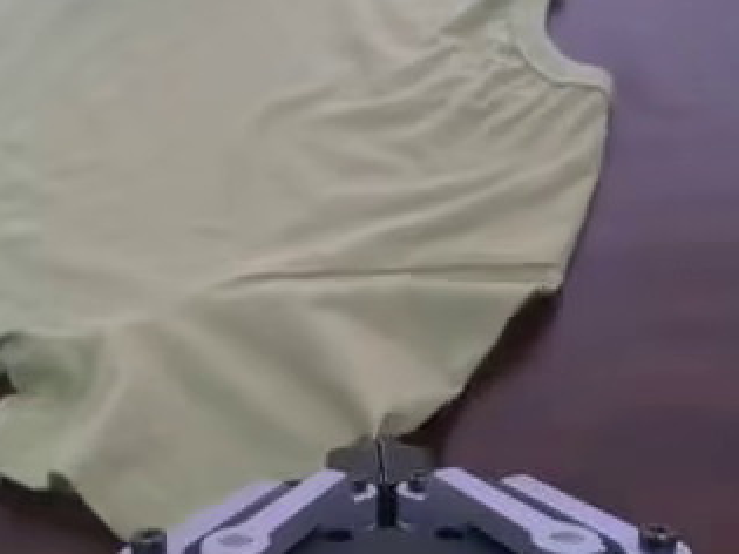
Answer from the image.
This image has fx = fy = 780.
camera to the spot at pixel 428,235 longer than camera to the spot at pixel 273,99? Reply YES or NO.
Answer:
NO
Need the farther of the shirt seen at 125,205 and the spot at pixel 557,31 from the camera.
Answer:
the spot at pixel 557,31
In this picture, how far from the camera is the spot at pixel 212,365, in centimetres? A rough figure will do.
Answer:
29 cm
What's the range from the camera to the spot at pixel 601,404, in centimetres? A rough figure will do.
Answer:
27 cm
